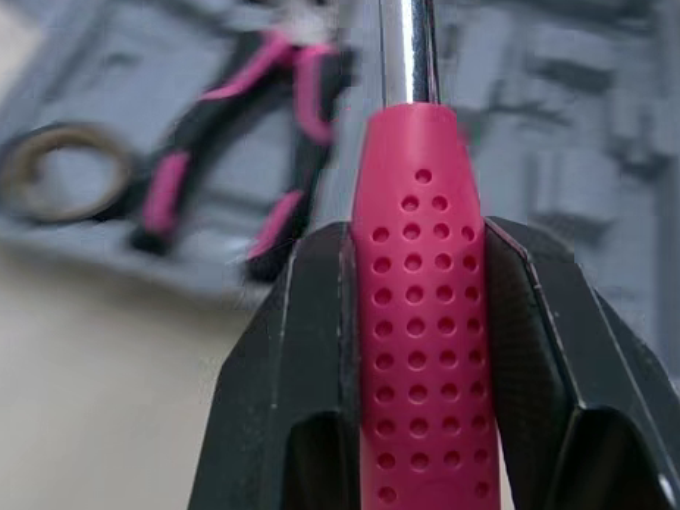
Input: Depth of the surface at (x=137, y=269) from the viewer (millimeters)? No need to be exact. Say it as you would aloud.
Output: One hundred ninety-four millimetres
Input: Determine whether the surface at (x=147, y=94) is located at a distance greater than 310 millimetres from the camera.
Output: No
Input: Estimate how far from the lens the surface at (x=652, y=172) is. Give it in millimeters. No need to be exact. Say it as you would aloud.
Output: Two hundred thirty millimetres
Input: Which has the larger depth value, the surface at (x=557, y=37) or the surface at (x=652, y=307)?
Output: The surface at (x=557, y=37)
